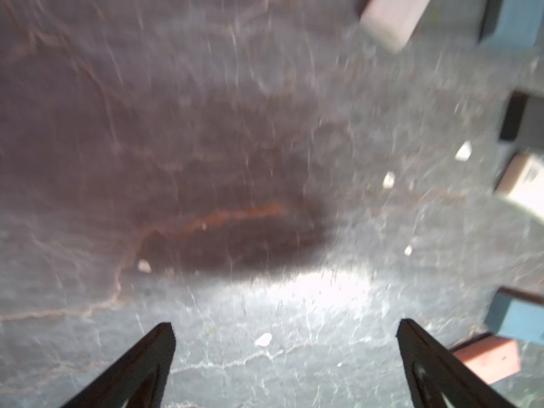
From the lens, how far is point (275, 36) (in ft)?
0.371

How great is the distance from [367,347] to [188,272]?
0.121 meters

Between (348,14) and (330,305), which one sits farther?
(330,305)

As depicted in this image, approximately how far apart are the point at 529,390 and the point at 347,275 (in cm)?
17.8

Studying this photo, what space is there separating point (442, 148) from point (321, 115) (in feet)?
0.244

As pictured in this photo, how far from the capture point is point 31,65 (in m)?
0.110

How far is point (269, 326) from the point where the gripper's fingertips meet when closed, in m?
0.048

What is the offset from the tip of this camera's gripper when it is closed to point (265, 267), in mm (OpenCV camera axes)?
(-9, -16, 37)

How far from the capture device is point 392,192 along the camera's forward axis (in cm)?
13.0

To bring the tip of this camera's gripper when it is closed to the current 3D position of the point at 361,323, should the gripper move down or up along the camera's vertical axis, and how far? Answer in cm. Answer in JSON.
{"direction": "down", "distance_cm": 2.1}

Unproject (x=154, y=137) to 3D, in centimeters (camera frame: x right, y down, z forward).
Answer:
(-5.8, -3.1, 11.8)

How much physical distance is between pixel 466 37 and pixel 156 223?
0.631ft

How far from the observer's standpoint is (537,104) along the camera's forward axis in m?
0.116

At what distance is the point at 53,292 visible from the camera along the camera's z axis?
12.8 centimetres

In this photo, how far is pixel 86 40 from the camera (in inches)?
4.31

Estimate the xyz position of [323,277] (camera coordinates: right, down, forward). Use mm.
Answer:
(31, 41, 136)

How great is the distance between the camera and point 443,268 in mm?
140

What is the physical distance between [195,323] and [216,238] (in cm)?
4.9

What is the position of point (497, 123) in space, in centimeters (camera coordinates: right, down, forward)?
(13.4, -4.4, 12.6)

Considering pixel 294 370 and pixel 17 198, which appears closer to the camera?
pixel 17 198

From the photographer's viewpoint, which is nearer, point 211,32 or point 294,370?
point 211,32

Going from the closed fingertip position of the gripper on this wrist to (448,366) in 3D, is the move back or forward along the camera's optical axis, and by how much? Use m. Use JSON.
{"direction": "back", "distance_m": 0.030}

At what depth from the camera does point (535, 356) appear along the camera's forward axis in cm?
15.7

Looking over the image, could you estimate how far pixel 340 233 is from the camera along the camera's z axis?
13.2 cm
